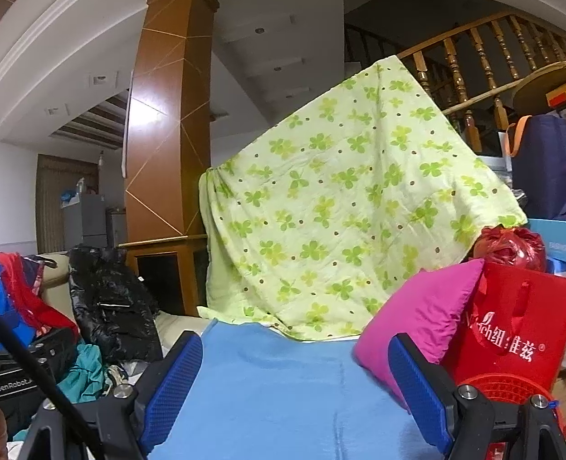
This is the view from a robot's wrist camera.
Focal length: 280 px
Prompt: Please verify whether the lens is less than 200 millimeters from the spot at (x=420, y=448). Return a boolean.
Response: false

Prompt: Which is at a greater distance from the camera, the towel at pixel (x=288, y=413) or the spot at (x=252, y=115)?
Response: spot at (x=252, y=115)

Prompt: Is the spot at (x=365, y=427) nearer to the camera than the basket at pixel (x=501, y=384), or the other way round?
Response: basket at pixel (x=501, y=384)

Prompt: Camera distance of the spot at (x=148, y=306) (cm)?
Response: 106

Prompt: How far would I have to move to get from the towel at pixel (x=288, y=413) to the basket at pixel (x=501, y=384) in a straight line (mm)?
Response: 481

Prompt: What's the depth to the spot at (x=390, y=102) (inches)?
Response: 46

